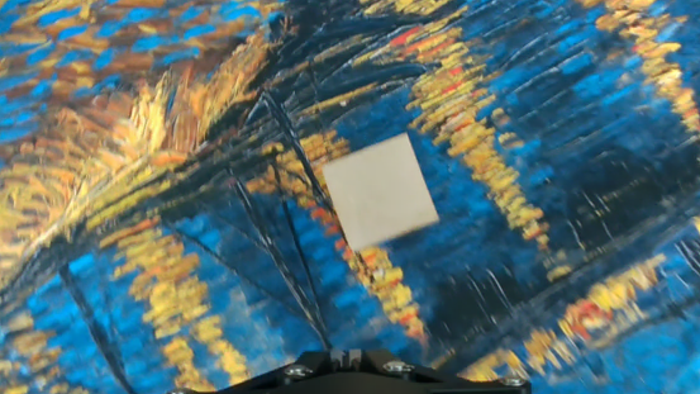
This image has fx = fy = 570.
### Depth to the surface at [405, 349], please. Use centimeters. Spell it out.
Forty-two centimetres.

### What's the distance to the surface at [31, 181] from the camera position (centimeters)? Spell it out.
Forty-three centimetres.

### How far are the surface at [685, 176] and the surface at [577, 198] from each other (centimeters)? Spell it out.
Eight centimetres.

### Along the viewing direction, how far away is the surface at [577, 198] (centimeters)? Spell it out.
Forty-two centimetres.

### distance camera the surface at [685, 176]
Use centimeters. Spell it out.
Forty-one centimetres.

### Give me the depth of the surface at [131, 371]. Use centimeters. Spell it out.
Forty-two centimetres.

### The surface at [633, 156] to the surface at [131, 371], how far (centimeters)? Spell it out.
Forty centimetres.

